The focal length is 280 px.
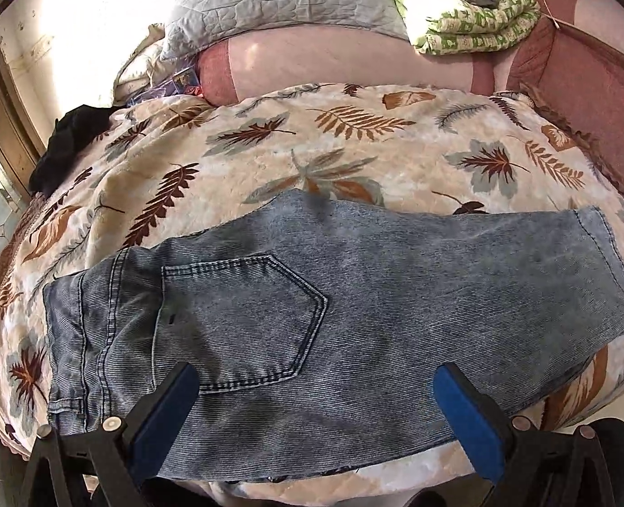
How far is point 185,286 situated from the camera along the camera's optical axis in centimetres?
21.1

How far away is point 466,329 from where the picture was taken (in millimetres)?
181

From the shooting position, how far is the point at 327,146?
14.95 inches

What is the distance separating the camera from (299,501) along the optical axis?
14.7 cm

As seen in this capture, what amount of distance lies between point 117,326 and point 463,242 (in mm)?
305

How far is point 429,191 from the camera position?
0.30 m

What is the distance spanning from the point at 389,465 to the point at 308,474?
5.8 centimetres

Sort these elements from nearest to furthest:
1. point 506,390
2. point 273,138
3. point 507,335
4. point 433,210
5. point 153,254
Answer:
point 506,390, point 507,335, point 153,254, point 433,210, point 273,138

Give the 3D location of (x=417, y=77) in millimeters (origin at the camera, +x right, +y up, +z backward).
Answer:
(265, 461, -572)

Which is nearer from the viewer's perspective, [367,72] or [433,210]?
[433,210]

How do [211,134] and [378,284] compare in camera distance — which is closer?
[378,284]

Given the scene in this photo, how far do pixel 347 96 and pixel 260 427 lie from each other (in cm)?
58.3

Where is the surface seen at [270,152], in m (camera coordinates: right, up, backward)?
(-0.059, 0.148, -0.381)

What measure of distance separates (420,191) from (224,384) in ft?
0.92

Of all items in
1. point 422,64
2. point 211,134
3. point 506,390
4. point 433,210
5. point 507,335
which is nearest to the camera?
point 506,390

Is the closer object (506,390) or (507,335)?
(506,390)

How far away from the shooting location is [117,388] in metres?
0.14

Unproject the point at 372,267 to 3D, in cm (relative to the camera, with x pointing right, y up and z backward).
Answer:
(4.8, -1.1, -21.8)

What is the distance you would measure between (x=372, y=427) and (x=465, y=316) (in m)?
0.11

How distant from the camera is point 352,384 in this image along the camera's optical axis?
0.17 meters

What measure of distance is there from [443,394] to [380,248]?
150mm

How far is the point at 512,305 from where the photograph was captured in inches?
7.37

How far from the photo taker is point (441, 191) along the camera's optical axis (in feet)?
0.99
